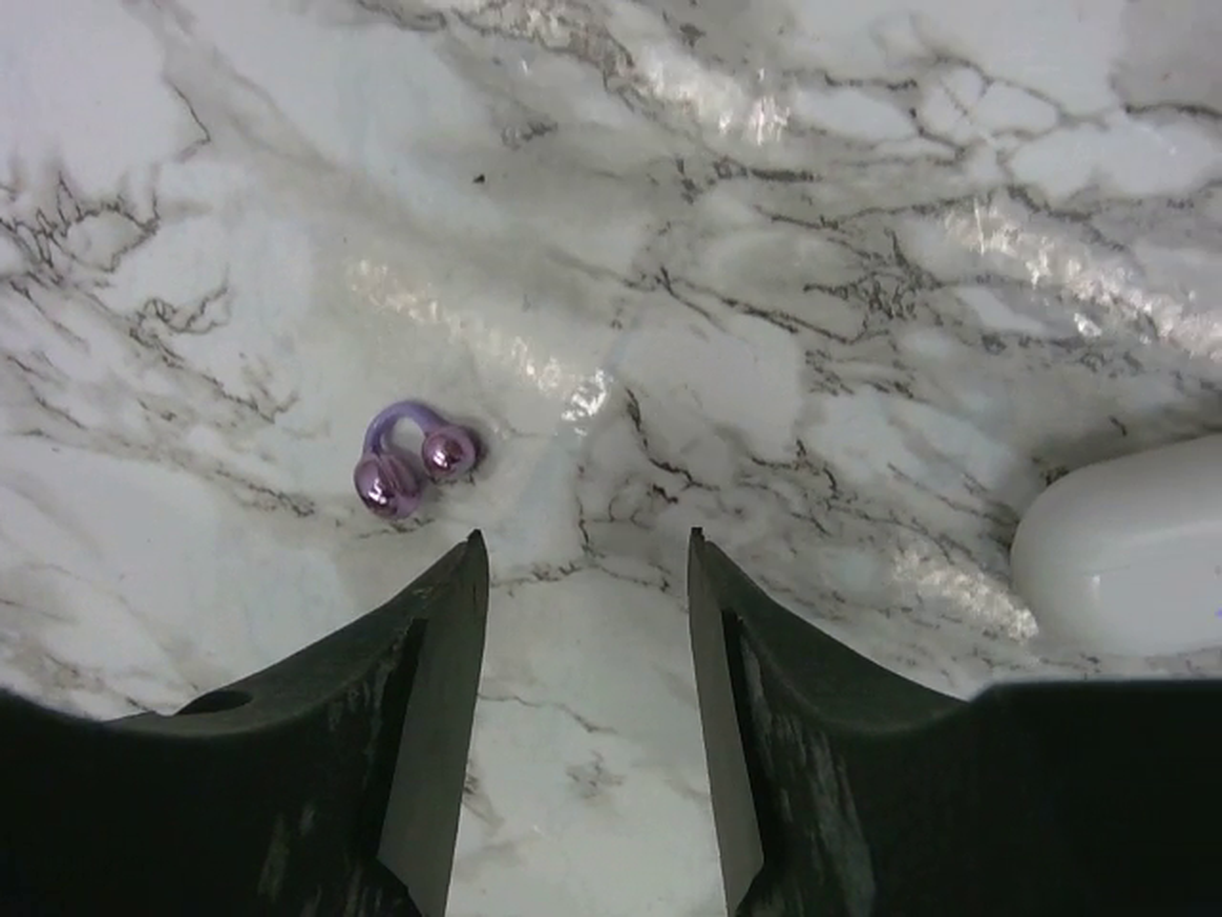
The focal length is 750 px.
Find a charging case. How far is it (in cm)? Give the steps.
Pixel: (1117, 545)
Edges: (1116, 459), (1116, 652)
Apparent span = 652 − 459 = 193 px
Real span ≈ 3.7 cm
Depth = focal length × real span ÷ apparent span = 750 × 3.7 ÷ 193 = 14.4 cm
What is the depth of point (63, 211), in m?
0.194
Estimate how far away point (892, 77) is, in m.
0.140
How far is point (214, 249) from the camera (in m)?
0.187
